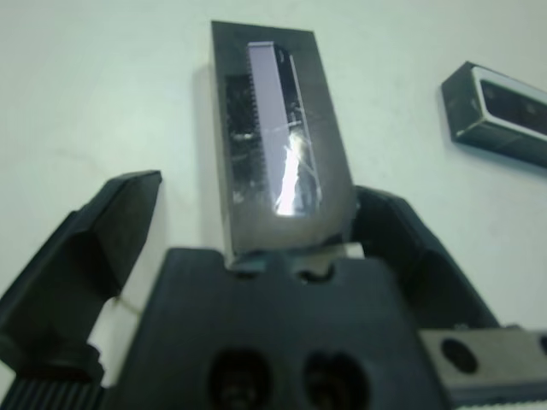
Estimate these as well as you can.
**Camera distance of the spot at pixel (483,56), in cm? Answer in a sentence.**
Looking through the camera, the spot at pixel (483,56) is about 19.5cm away.

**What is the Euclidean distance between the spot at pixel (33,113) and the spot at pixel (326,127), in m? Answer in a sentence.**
The Euclidean distance from the spot at pixel (33,113) to the spot at pixel (326,127) measures 0.132m.

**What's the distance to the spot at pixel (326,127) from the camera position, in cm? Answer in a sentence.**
Along the camera's viewing axis, the spot at pixel (326,127) is 10.7cm out.

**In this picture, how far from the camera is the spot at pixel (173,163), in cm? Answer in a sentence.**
The spot at pixel (173,163) has a depth from the camera of 11.8cm.

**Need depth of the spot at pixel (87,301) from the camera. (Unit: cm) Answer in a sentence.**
The depth of the spot at pixel (87,301) is 7.1cm.

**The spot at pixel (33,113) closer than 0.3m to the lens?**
Yes.

